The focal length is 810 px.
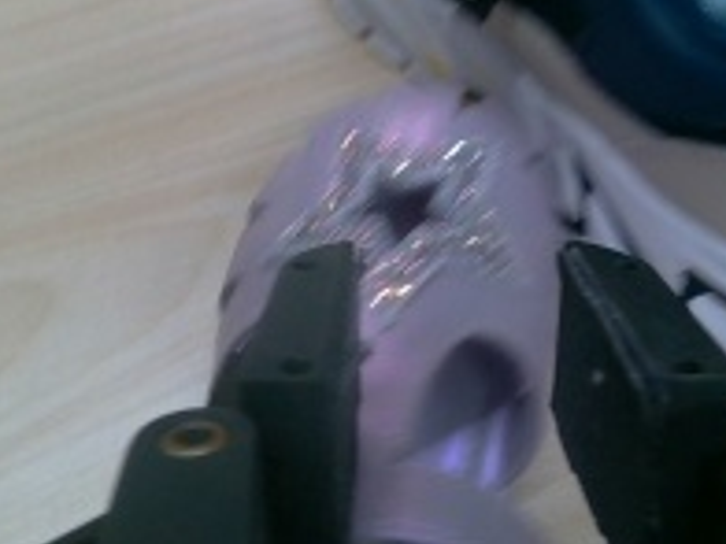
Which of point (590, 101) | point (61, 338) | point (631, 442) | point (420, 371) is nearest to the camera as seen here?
point (631, 442)

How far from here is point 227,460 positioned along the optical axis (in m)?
0.069

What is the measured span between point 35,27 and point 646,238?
0.168 metres

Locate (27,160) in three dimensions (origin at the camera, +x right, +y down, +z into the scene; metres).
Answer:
(-0.084, -0.028, 0.204)

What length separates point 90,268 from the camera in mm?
193

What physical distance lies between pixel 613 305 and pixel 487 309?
5.1 centimetres

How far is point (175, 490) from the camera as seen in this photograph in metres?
0.065

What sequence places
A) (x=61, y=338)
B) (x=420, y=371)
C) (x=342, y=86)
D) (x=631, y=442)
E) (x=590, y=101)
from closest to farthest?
1. (x=631, y=442)
2. (x=420, y=371)
3. (x=590, y=101)
4. (x=61, y=338)
5. (x=342, y=86)

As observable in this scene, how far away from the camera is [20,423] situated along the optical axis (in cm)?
18.0

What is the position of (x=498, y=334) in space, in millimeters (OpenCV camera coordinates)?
(23, 11, 136)

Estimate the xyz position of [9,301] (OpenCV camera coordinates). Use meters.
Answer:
(-0.083, 0.007, 0.191)

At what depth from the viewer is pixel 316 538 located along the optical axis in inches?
3.03

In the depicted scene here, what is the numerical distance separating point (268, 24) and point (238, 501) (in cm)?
17.8

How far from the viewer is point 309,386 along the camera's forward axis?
0.245 ft

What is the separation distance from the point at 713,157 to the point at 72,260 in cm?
14.3

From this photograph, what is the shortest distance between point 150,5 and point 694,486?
0.195 m

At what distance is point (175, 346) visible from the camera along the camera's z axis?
0.611 ft

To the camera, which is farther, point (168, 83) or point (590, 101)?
point (168, 83)

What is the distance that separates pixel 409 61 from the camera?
0.675 feet

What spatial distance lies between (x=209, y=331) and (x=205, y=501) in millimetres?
126

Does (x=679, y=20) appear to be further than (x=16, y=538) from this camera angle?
No

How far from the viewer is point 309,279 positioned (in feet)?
0.318

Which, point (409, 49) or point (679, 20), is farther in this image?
point (409, 49)
